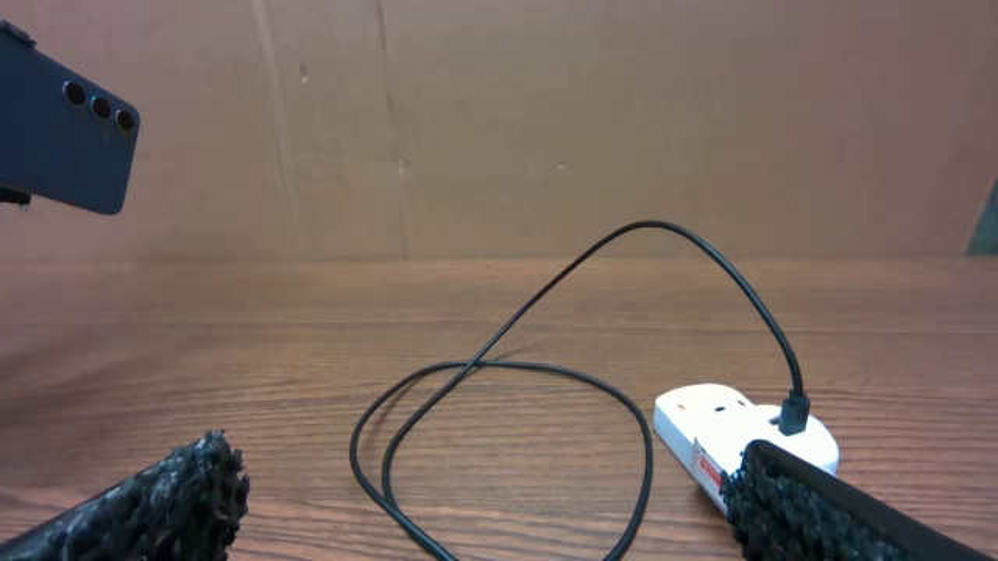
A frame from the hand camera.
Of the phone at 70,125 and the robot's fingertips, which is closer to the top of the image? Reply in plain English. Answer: The phone at 70,125 is closer to the top edge than the robot's fingertips.
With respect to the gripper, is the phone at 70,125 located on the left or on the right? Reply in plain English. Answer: For the phone at 70,125, it's left.
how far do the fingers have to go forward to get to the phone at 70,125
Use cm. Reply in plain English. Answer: 22.8 centimeters along the approach axis.
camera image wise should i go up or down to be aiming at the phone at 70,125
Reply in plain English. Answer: Head up to aim at the phone at 70,125.
